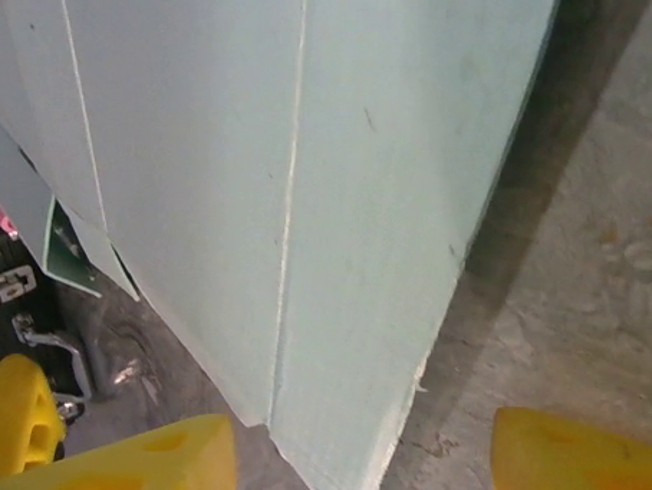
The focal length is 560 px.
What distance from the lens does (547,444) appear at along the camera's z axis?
7.5 centimetres

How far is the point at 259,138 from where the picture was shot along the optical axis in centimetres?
11.4

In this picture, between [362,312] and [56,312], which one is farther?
[56,312]

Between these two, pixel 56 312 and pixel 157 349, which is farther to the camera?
pixel 56 312

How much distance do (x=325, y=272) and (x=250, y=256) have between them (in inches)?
1.21

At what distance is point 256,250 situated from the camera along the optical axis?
13.7 centimetres

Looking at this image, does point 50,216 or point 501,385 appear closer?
point 501,385

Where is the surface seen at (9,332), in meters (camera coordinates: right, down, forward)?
(-0.229, 0.063, 0.419)

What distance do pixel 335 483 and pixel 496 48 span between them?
0.427 feet

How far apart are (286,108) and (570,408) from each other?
2.78 inches

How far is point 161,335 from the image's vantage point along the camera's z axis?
255mm

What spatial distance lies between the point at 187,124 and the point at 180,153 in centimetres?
1.3

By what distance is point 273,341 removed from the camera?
0.497 ft

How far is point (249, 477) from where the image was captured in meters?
0.247

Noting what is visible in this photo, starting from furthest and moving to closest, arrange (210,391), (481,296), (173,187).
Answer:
(210,391) → (173,187) → (481,296)

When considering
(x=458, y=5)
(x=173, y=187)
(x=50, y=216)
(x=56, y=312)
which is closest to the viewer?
(x=458, y=5)

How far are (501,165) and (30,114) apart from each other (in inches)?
9.11

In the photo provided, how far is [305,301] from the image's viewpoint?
128mm

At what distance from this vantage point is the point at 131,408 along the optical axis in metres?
0.399

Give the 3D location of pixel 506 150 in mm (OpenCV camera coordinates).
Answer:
(23, -12, 71)

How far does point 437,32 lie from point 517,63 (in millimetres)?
13

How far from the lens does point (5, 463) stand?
20.9 centimetres

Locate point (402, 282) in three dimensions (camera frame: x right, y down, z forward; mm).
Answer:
(13, 6, 97)
